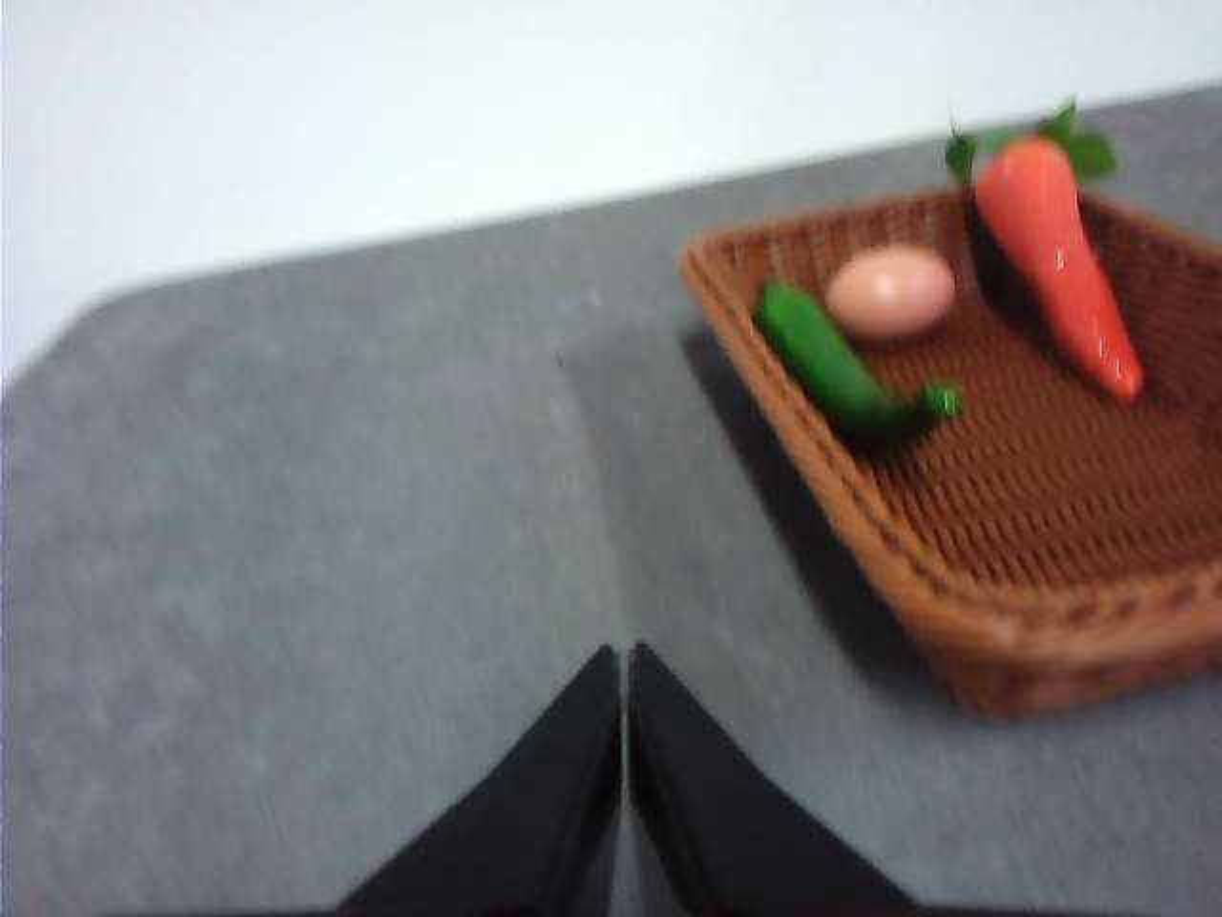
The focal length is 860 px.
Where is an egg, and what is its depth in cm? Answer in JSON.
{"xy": [892, 291], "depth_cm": 40.7}
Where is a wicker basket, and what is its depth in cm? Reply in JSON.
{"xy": [1037, 543], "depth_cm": 29.9}
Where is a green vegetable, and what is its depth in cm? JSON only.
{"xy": [804, 335], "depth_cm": 37.8}
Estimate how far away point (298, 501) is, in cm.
41.4
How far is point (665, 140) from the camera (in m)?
0.73
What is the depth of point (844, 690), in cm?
27.2
